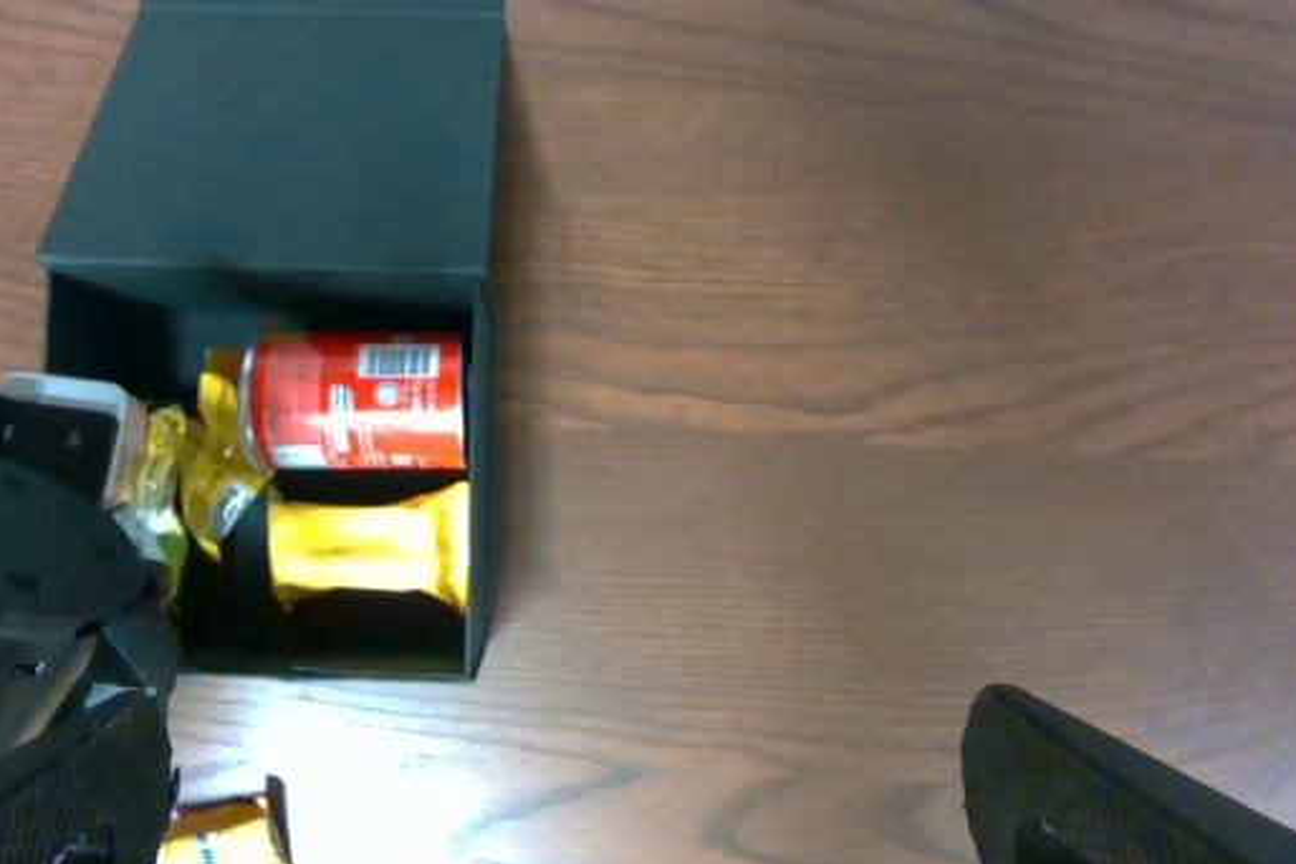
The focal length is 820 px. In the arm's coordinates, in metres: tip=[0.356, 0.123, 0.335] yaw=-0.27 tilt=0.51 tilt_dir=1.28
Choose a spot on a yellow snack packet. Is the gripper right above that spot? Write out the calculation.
Yellow snack packet: pixel (367, 546)
Where the gripper would land: (546, 568)
Gap right in the image ≈ -0.087 m
Gap up in the image ≈ 0.012 m
Image right, in the arm's axes = (cos(yaw), sin(yaw)) = (cos(-0.27), sin(-0.27)) = (0.964, -0.267)
Image up, in the arm's axes = (-sin(yaw), cos(yaw)) = (0.267, 0.964)
Move = gap right * image right + gap up * image up = -0.087 * (0.964, -0.267) + 0.012 * (0.267, 0.964) = (-0.081, 0.035) m
New position = tip + move = (0.356, 0.123) + (-0.081, 0.035) = (0.275, 0.158) m
Length of the move = sqrt((-0.081)^2 + 0.035^2) = 0.088 m
Lined up (within 0.02 m)? 0.088 >= 0.02, so no
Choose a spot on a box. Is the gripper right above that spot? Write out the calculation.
Box: pixel (276, 203)
Where the gripper would land: (546, 568)
Gap right in the image ≈ -0.127 m
Gap up in the image ≈ 0.170 m
Image right, in the arm's axes = (cos(yaw), sin(yaw)) = (cos(-0.27), sin(-0.27)) = (0.964, -0.267)
Image up, in the arm's axes = (-sin(yaw), cos(yaw)) = (0.267, 0.964)
Move = gap right * image right + gap up * image up = -0.127 * (0.964, -0.267) + 0.170 * (0.267, 0.964) = (-0.077, 0.198) m
New position = tip + move = (0.356, 0.123) + (-0.077, 0.198) = (0.279, 0.321) m
Length of the move = sqrt((-0.077)^2 + 0.198^2) = 0.212 m
Lined up (within 0.02 m)? 0.212 >= 0.02, so no
